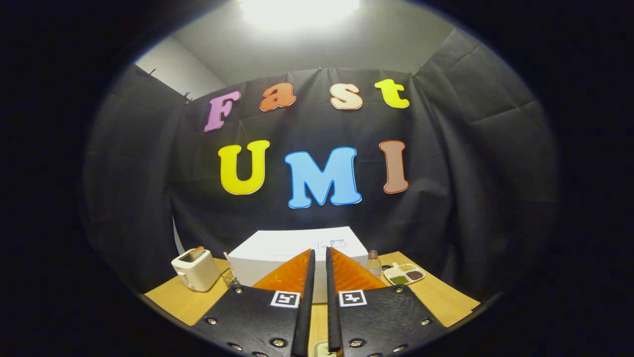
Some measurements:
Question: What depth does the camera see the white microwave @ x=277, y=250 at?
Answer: 17.3 in.

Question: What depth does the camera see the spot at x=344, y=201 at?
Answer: 28.5 in.

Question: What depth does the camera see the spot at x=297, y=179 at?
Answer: 28.8 in.

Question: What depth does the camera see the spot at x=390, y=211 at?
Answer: 28.6 in.

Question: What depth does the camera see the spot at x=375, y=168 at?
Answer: 28.6 in.

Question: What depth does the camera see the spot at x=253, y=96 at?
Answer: 31.0 in.

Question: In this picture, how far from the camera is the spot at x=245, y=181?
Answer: 29.1 in.

